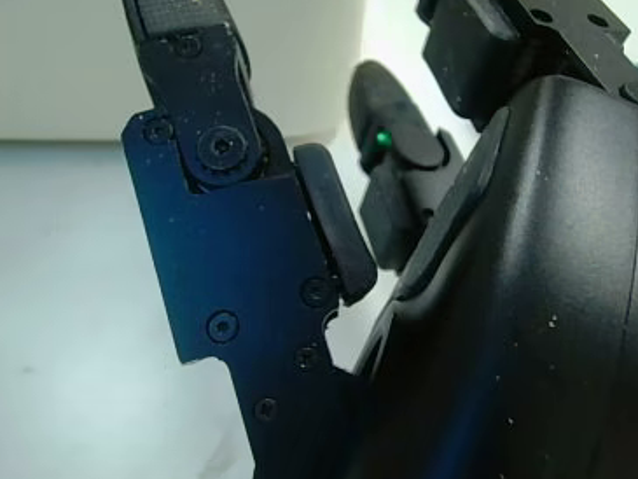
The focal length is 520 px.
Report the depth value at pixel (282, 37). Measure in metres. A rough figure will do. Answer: It's 0.20 m away.
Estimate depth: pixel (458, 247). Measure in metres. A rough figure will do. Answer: Estimated at 0.07 m.
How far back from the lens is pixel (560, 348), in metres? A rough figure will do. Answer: 0.05 m, roughly.
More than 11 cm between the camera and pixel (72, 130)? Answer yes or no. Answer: Yes.
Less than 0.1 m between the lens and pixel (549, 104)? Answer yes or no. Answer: Yes.
